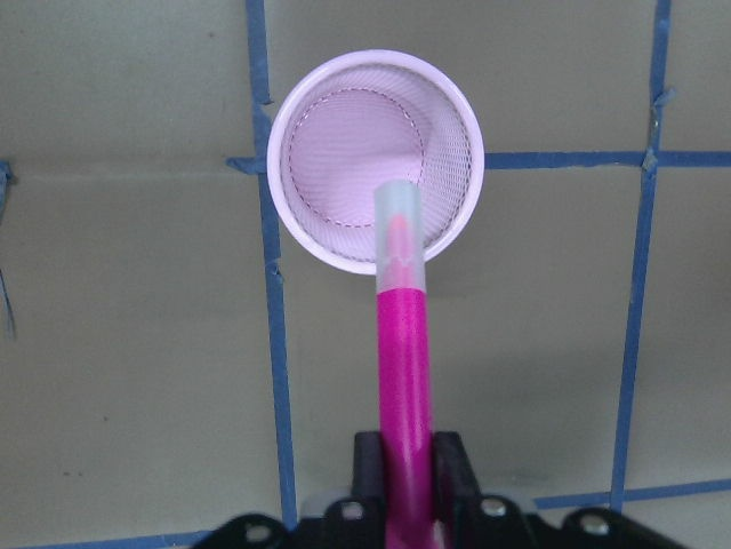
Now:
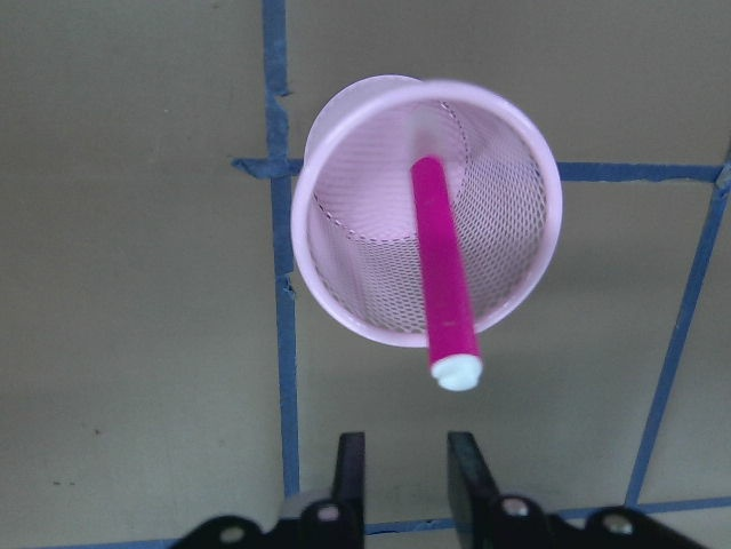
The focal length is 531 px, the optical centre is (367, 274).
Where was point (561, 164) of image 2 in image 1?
[505, 154]
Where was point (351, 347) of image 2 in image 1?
[335, 328]
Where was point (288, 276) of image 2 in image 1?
[276, 261]
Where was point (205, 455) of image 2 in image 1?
[204, 442]
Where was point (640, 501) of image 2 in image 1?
[626, 487]
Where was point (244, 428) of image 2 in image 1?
[241, 412]
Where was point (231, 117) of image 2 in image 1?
[224, 123]
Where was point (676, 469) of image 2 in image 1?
[657, 450]
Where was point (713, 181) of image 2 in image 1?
[640, 164]
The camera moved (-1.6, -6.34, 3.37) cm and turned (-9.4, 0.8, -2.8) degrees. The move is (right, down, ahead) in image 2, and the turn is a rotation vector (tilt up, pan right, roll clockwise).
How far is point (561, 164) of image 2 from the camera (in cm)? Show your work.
Match in image 1: (505, 154)
Lens distortion: small
Without the rotation = (505, 154) rotated by (9.4, -0.8, 2.8) degrees = (512, 66)
Disparity in y = 66 − 164 = -98 px
Pixels from centre = 66 − 274 = -208 px
Depth = (focal length × move down − pixels from centre × move ahead) ÷ disparity = (531 × (-6.34) − (-208) × 3.37) ÷ (-98) = (-3366.54 − (-700.96)) ÷ (-98) = -2665.58 ÷ (-98) = 27.2 cm
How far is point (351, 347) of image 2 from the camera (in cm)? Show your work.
Match in image 1: (335, 328)
Lens distortion: small
Without the rotation = (335, 328) rotated by (9.4, -0.8, 2.8) degrees = (327, 239)
Disparity in y = 239 − 347 = -108 px
Pixels from centre = 239 − 274 = -35 px
Depth = (focal length × move down − pixels from centre × move ahead) ÷ disparity = (531 × (-6.34) − (-35) × 3.37) ÷ (-108) = (-3366.54 − (-117.95)) ÷ (-108) = -3248.59 ÷ (-108) = 30.1 cm
